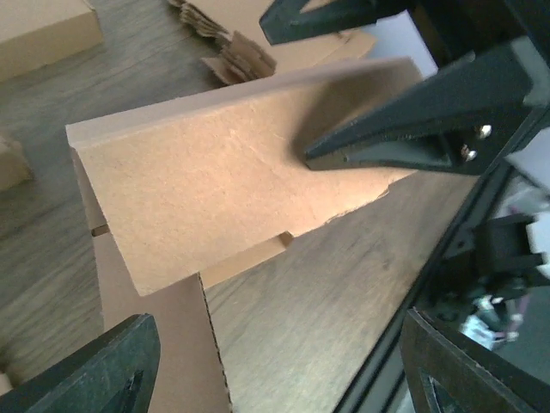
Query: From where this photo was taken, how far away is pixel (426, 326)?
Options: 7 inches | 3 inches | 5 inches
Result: 3 inches
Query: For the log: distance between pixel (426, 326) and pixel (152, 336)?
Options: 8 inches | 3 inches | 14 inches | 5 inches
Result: 3 inches
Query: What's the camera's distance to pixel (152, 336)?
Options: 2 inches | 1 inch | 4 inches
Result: 4 inches
